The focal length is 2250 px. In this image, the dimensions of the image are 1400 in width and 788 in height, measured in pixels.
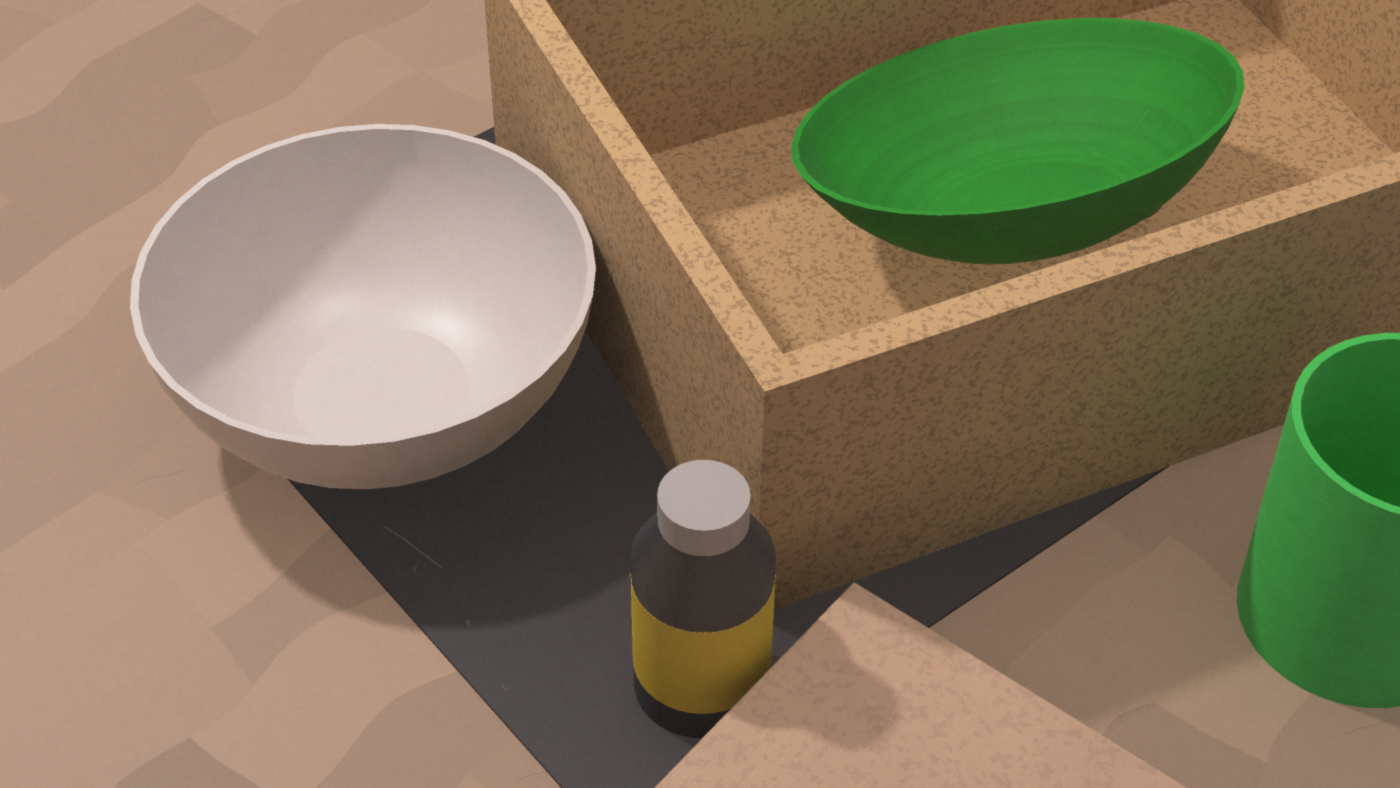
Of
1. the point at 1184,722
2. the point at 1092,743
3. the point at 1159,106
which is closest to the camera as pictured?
the point at 1092,743

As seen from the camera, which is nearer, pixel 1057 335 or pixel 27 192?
pixel 1057 335

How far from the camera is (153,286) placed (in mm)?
856

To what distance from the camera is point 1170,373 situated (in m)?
0.830

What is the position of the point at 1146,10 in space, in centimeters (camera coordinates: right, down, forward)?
(21.1, -18.1, 106.6)

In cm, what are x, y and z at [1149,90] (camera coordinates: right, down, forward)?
(18.8, -12.7, 94.3)

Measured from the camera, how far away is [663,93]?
0.971 metres

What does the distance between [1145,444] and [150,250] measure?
38.5 centimetres

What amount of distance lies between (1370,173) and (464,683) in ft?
1.223

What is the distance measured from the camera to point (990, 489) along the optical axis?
83.1 cm

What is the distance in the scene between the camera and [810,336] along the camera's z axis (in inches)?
36.08

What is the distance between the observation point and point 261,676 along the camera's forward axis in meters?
0.805

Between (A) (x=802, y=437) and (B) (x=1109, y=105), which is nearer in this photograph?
(A) (x=802, y=437)

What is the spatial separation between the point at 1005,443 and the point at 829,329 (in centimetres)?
12.7

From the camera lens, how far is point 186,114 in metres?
1.017

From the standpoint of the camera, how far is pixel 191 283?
0.882m

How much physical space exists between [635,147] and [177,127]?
0.287 m
